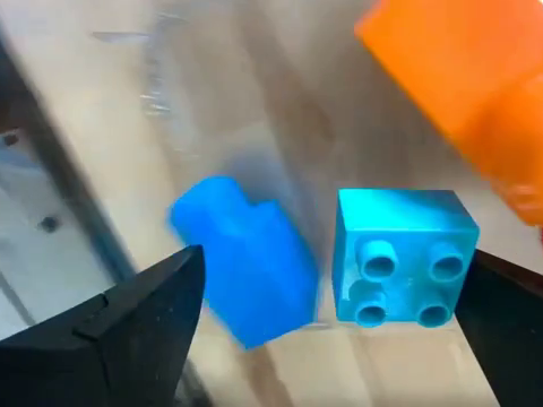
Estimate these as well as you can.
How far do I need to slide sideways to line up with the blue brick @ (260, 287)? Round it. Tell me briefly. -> Approximately 0.02 m to the left.
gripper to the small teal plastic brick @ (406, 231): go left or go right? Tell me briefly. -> Looks like right.
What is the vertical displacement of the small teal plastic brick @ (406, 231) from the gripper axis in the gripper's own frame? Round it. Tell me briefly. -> Roughly 0.02 m up.
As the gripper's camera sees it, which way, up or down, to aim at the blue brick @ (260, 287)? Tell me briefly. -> Shift down.
